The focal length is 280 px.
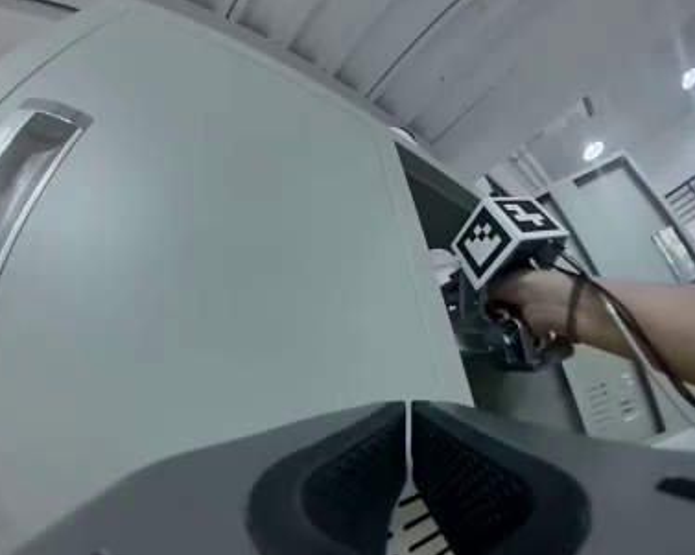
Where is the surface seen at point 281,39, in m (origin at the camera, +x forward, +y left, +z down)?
(0.983, 0.332, -1.011)

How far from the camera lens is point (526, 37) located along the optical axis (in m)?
0.896

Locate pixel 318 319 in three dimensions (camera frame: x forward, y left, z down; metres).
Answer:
(0.132, 0.014, 0.020)

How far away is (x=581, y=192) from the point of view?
0.341m

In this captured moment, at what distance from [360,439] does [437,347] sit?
106 mm

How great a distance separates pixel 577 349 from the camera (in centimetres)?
29.6

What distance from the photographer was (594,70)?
75.9 cm

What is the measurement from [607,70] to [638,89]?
409.8 centimetres

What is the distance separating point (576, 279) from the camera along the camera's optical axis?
0.184 meters

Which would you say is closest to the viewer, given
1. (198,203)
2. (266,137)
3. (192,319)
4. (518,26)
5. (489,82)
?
(192,319)

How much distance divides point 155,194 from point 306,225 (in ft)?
0.253

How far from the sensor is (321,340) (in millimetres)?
128

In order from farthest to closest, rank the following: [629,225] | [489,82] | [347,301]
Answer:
[489,82], [629,225], [347,301]

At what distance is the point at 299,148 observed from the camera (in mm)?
186

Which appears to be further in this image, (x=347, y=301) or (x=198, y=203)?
(x=347, y=301)

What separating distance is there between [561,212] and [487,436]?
43.6 cm

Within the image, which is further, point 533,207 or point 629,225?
point 629,225

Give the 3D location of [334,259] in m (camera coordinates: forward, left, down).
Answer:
(0.157, 0.007, -0.010)

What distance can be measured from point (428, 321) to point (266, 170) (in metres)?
0.139

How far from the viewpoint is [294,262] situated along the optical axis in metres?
0.140

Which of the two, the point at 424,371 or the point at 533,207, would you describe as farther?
the point at 533,207

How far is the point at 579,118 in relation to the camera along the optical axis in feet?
9.990

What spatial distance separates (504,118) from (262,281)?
1.525 metres
